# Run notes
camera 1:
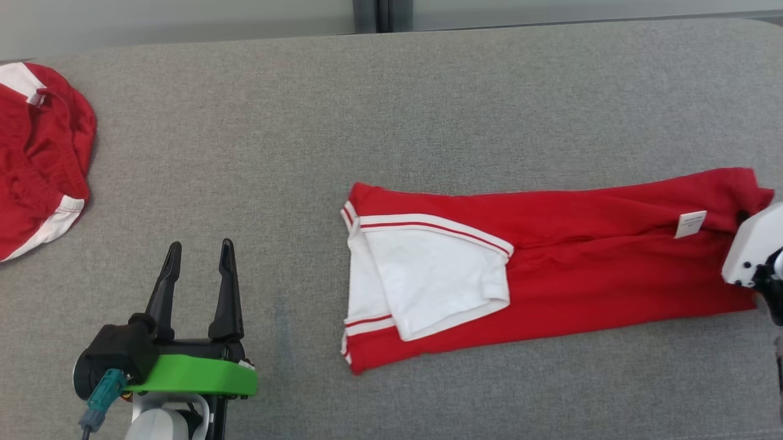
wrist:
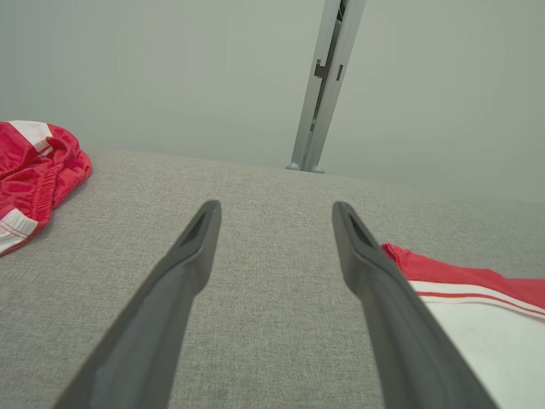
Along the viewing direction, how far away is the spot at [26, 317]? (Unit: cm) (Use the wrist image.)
17cm from the camera.

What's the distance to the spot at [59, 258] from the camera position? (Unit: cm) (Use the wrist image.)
It's roughly 21cm from the lens.

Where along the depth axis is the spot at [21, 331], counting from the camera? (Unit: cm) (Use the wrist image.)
Looks like 17cm.

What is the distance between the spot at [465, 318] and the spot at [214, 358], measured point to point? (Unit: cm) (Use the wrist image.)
roughly 20cm

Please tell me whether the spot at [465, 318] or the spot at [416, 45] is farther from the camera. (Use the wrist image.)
Farther: the spot at [416, 45]

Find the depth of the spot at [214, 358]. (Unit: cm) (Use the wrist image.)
The camera is 18cm from the spot at [214, 358].

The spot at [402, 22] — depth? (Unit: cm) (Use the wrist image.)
That's 58cm.

